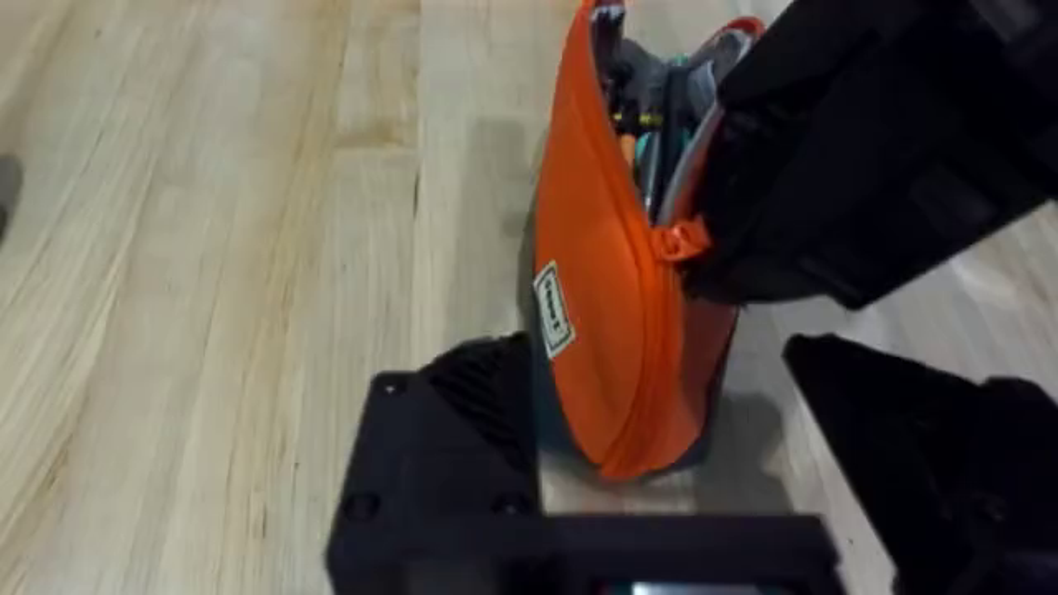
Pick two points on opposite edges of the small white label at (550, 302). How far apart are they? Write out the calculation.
Real span ≈ 3.6 cm
Edge pixels: (543, 270), (562, 349)
Apparent span = √((562 - 543)² + (349 - 270)²) = 81 px
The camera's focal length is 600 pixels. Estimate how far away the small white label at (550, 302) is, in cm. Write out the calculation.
Depth = focal length · real span / apparent span = 600 · 3.6 / 81 = 26.7 cm
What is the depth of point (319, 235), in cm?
30.8
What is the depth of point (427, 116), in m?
0.355
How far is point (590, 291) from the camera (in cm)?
23.0
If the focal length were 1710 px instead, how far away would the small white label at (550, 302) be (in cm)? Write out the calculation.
Depth = focal length · real span / apparent span = 1710 · 3.6 / 81 = 76.0 cm
